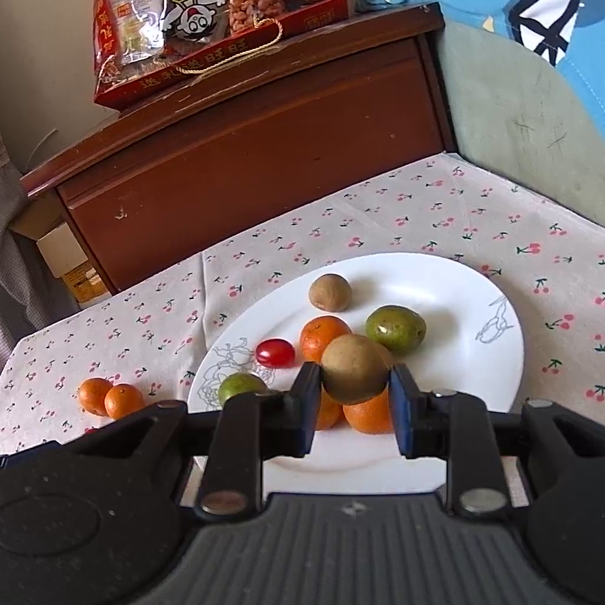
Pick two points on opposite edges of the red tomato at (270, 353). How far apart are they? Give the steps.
Physical size: about 2.6 cm
Endpoints: (255, 353), (295, 353)
Size in the image = 295 - 255 = 40 px
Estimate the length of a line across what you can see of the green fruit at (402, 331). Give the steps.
Physical size: about 3.3 cm
Endpoints: (372, 312), (420, 343)
Size in the image = sqrt((420 - 372)^2 + (343 - 312)^2) = 57 px
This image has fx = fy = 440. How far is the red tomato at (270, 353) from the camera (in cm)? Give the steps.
Depth = focal length * physical size / size in the image = 440 * 2.6 / 40 = 28.6 cm
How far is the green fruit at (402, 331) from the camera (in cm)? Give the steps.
Depth = focal length * physical size / size in the image = 440 * 3.3 / 57 = 25.5 cm
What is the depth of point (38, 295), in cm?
55.7
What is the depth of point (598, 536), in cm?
4.4
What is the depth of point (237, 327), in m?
0.310
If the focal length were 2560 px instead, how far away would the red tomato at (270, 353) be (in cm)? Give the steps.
Depth = focal length * physical size / size in the image = 2560 * 2.6 / 40 = 166.4 cm
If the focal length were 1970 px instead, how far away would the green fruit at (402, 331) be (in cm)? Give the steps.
Depth = focal length * physical size / size in the image = 1970 * 3.3 / 57 = 114.1 cm
